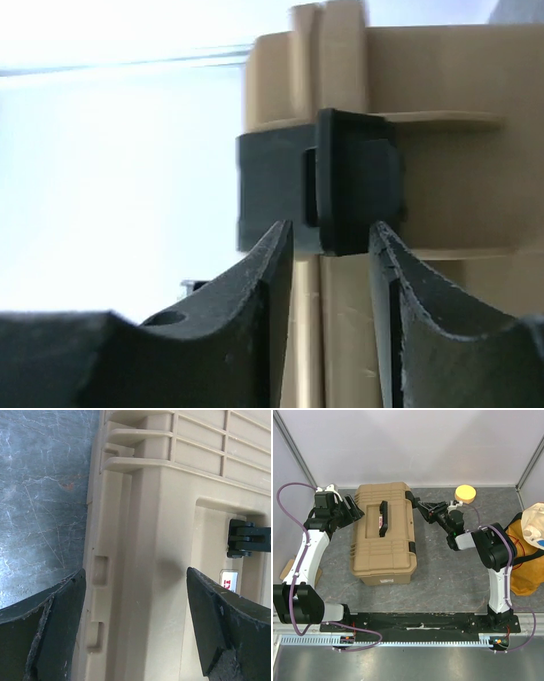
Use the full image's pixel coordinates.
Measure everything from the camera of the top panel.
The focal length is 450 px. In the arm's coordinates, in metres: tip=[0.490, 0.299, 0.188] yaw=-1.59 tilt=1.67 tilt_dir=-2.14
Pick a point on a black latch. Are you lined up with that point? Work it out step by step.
Black latch: pixel (353, 178)
Going straight down, the gripper lands at: (328, 231)
Offset right in the picture ≈ 0.017 m
Offset up in the picture ≈ -0.014 m (measured parallel to the ground, though from here the point appears above the landing spot)
Picture right, in the arm's axes = (cos(yaw), sin(yaw)) = (cos(-1.59), sin(-1.59)) = (-0.019, -1.000)
Picture up, in the arm's axes = (-sin(yaw), cos(yaw)) = (1.000, -0.019)
Move = offset right × picture right + offset up × picture up = 0.017 × (-0.019, -1.000) + (-0.014) × (1.000, -0.019) = (-0.014, -0.017) m
New position = tip + move = (0.490, 0.299) + (-0.014, -0.017) = (0.476, 0.282) m
Length of the move = √((-0.014)² + (-0.017)²) = 0.022 m
Lined up (within 0.02 m)? 0.022 ≥ 0.02, so no
